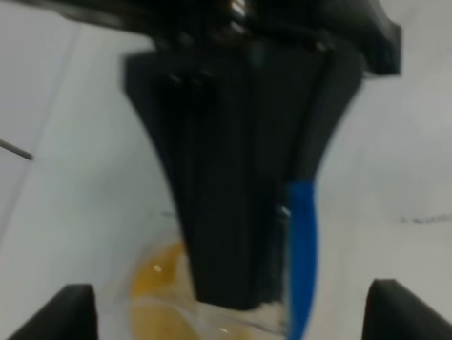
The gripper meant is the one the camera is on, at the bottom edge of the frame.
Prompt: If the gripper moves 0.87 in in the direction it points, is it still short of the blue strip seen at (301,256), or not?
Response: yes

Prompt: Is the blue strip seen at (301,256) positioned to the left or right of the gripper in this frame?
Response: right

